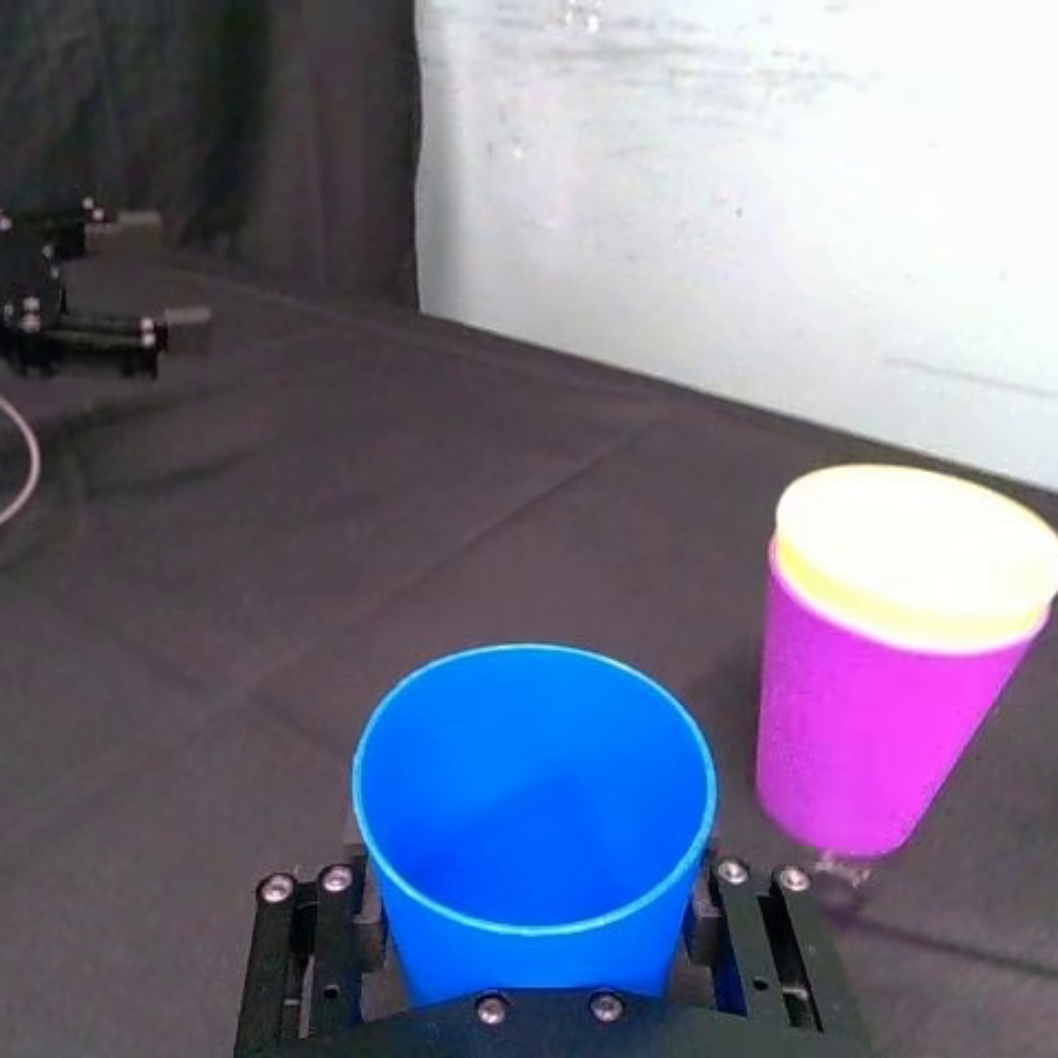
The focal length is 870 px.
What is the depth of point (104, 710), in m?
0.289
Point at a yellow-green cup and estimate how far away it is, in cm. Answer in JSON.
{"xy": [920, 549], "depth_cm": 20.0}
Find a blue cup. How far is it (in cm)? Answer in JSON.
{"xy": [532, 807], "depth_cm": 18.2}
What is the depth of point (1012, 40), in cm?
55.5
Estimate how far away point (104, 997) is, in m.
0.206
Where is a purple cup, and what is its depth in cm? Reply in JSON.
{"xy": [869, 728], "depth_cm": 20.5}
